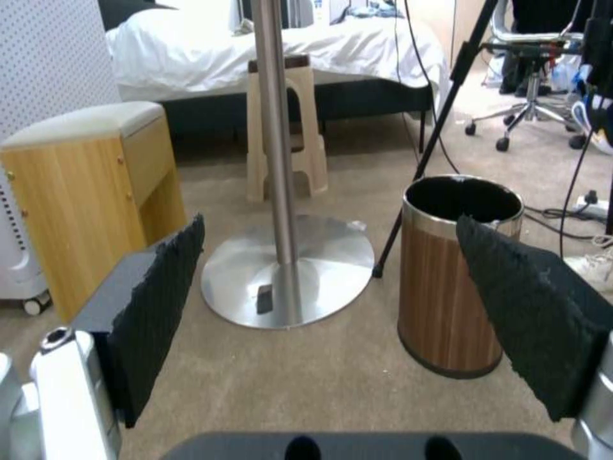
In terms of distance to the camera, which is greater: pixel (186, 76) or the brown wood-grain bin at (456, 275)?
(a) pixel (186, 76)
(b) the brown wood-grain bin at (456, 275)

(a) pixel (186, 76)

Of pixel (138, 56) and pixel (83, 39), which one is farther from the camera?
(a) pixel (138, 56)
(b) pixel (83, 39)

(a) pixel (138, 56)

Please compute the straight-line distance between pixel (138, 56) and the brown wood-grain bin at (456, 275).
(a) 1956 mm
(b) 3761 mm

(a) 1956 mm

Taking 860 mm as the threshold, is pixel (338, 118) beyond it from the camera?
(a) No
(b) Yes

(b) Yes

Relative to the camera, is pixel (235, 252) farther off than pixel (415, 385)?
(a) No
(b) Yes

(b) Yes

Compute the depth of pixel (357, 223) in camera coordinates.
(a) 764 mm
(b) 504 mm
(c) 332 mm
(d) 1160 mm

(d) 1160 mm

Could you tell me how far apart pixel (415, 385) and pixel (338, 118) really are?
(a) 1008 mm
(b) 1415 mm

(b) 1415 mm

